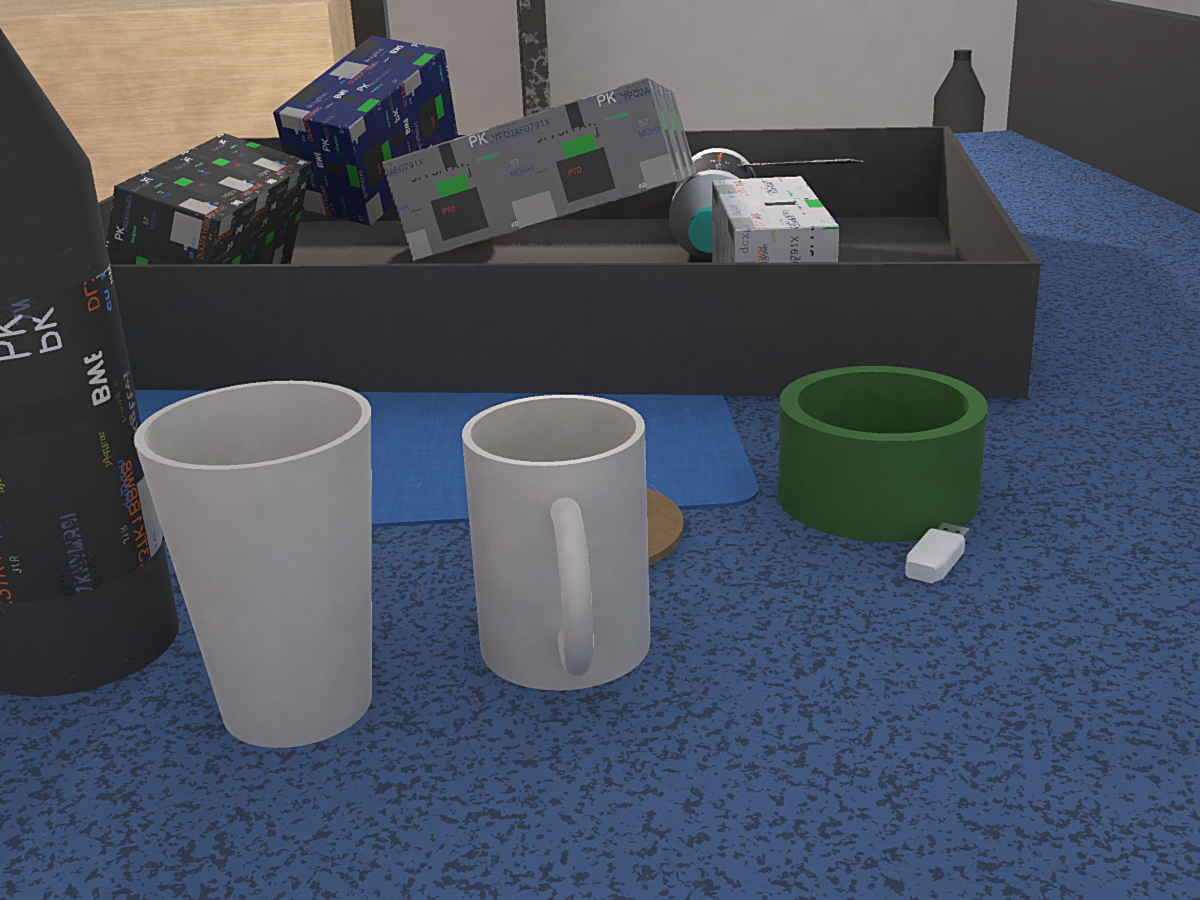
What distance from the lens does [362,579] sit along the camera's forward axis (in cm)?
44.6

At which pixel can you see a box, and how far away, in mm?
(539, 167), 762 mm

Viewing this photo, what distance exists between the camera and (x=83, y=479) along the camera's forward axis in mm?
464

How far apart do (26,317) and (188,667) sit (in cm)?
14.7

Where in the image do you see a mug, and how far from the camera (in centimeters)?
[527,547], 45.6 centimeters

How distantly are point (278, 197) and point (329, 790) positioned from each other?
1.728 ft

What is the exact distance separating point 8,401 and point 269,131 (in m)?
1.648

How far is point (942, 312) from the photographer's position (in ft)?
2.300

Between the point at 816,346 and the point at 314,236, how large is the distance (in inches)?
20.84

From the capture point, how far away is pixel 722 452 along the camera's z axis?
663 mm

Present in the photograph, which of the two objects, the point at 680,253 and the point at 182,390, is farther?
the point at 680,253

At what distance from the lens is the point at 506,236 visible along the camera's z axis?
3.500ft

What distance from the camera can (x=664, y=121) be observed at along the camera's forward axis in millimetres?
788

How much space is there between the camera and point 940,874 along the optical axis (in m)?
0.384

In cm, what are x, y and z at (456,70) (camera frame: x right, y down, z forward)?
(-39.8, -105.3, 365.0)

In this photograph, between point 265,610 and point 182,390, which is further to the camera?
point 182,390

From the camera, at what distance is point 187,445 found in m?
0.454

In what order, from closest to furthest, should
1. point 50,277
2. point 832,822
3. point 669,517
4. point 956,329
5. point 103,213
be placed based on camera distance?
point 832,822 → point 50,277 → point 669,517 → point 956,329 → point 103,213

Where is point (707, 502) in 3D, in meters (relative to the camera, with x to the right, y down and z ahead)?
(0.050, 0.024, 0.611)
